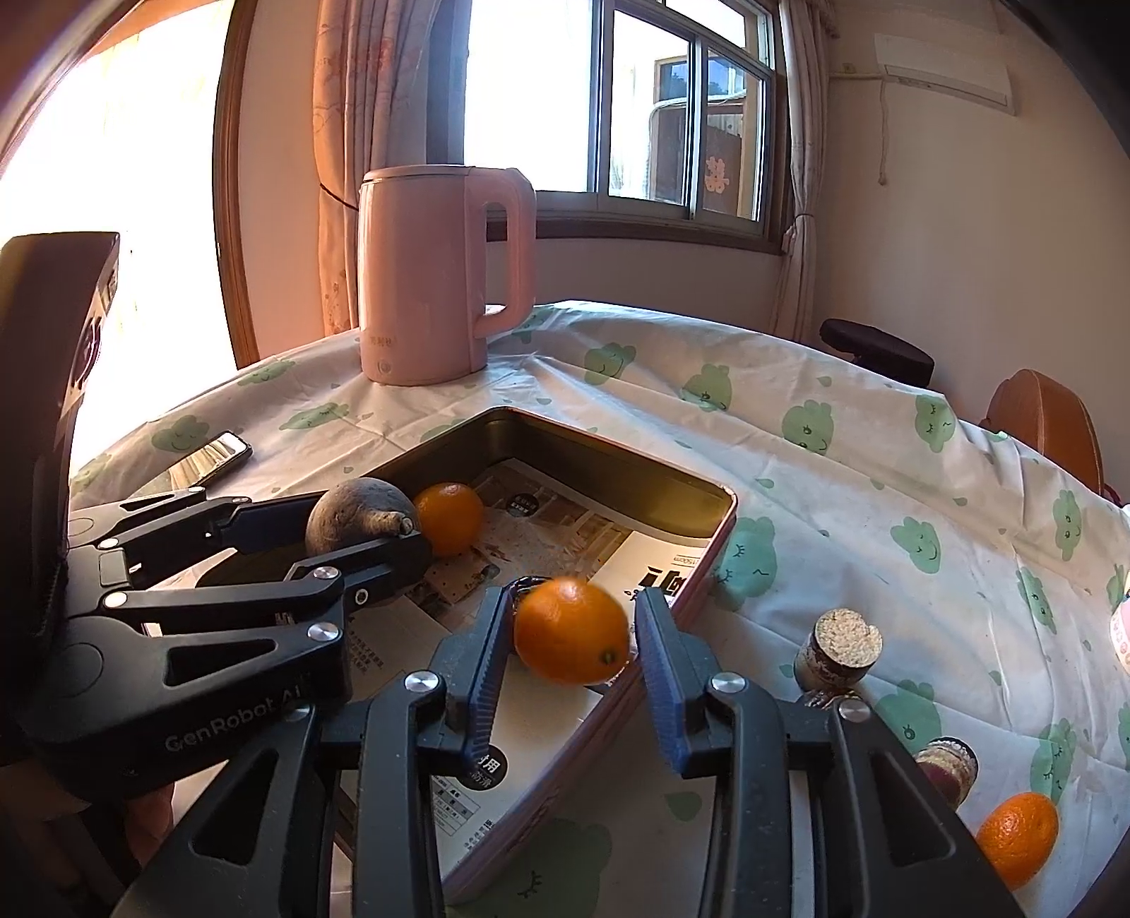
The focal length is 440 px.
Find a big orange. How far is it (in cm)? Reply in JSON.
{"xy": [449, 508], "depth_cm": 19.8}
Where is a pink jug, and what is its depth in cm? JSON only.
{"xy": [421, 227], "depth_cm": 31.8}
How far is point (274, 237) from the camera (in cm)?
69.5
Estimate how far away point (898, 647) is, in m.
0.158
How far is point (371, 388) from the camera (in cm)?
38.7
